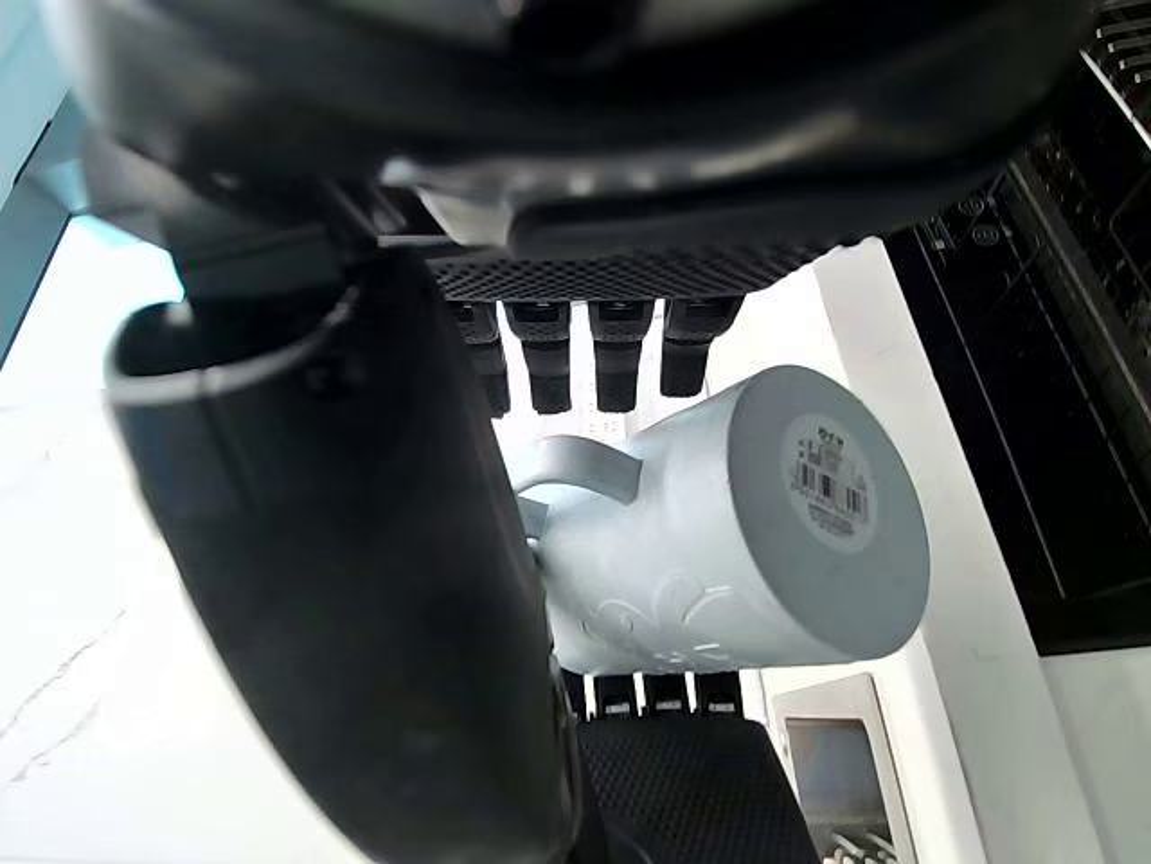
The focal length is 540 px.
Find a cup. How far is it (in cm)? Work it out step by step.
Location: (776, 524)
Edges: (694, 406), (761, 667)
Span in the image = sqrt((761 - 694)^2 + (667 - 406)^2) = 269 px
Real span: about 6.5 cm
Depth = focal length * real span / span in the image = 540 * 6.5 / 269 = 13.0 cm
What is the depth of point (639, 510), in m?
0.138
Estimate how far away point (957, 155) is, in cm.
5.0
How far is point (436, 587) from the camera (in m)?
0.062
